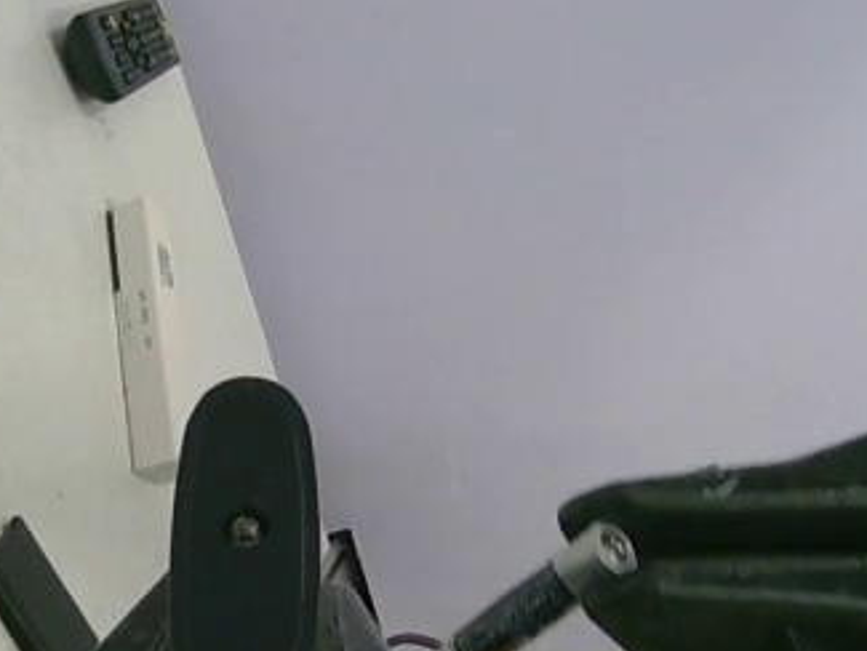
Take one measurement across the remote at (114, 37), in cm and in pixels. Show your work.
True span ≈ 4.6 cm
Edge pixels: (104, 6), (132, 89)
Span in pixels = √((132 - 104)² + (89 - 6)²) = 88 px
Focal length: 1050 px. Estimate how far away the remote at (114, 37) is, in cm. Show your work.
Distance from the camera = focal length · true span / span in pixels = 1050 · 4.6 / 88 = 54.9 cm
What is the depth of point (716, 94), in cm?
72.0
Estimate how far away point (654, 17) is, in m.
0.715
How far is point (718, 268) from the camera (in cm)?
74.7
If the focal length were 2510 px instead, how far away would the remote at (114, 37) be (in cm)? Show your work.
Distance from the camera = focal length · true span / span in pixels = 2510 · 4.6 / 88 = 131.2 cm
